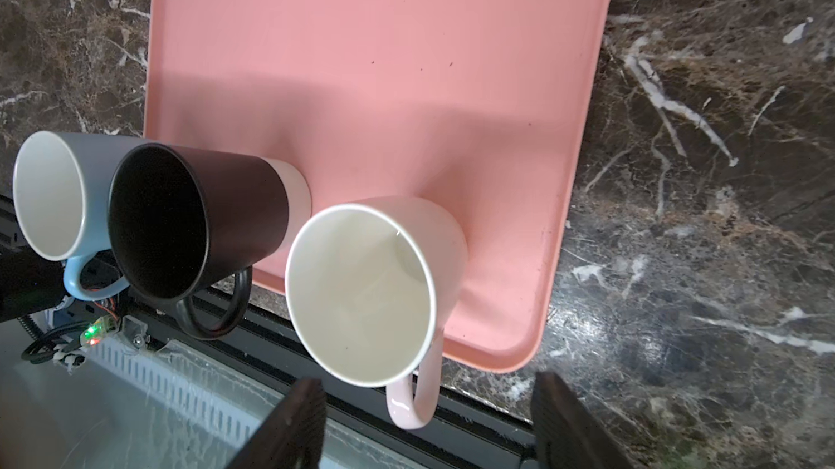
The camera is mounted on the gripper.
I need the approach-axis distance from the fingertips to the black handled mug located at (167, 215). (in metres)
0.168 metres
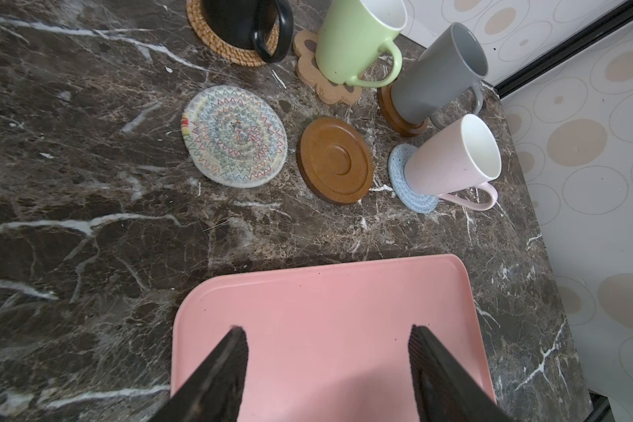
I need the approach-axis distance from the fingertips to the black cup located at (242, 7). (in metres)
0.241 metres
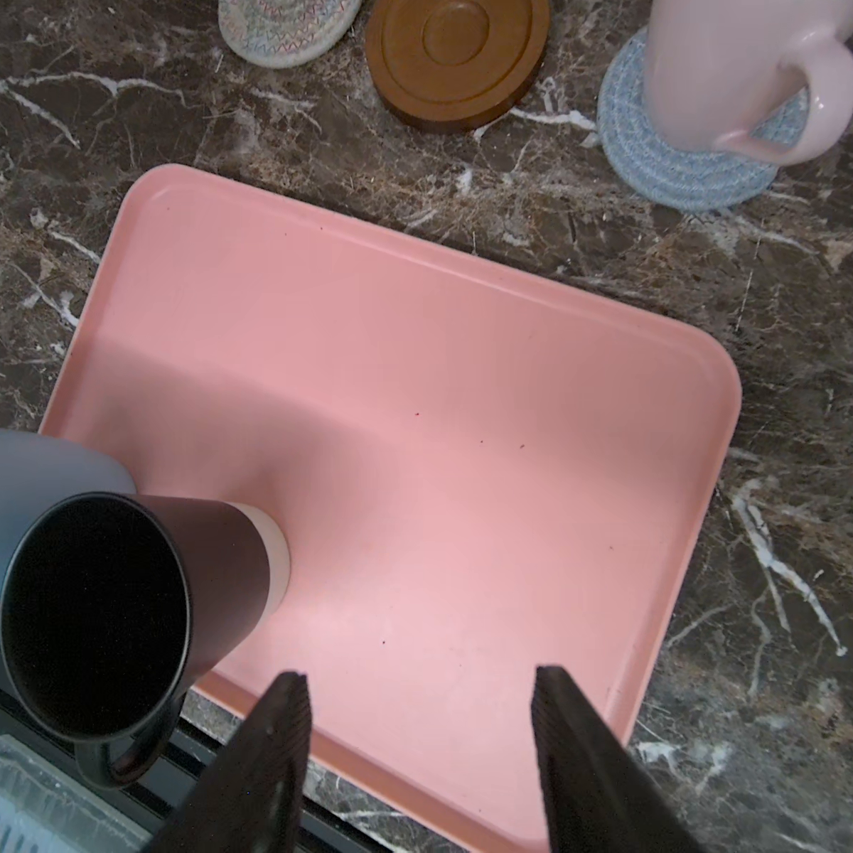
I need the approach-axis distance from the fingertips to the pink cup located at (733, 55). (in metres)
0.161 metres
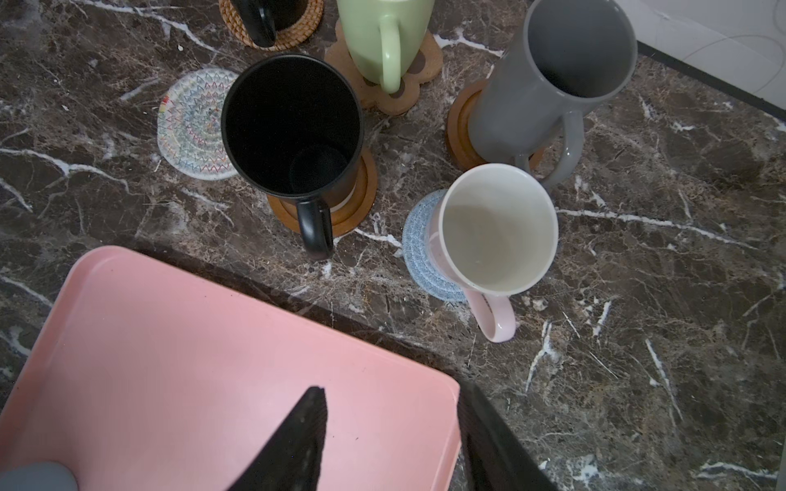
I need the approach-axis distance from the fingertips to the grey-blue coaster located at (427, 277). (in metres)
0.170 metres
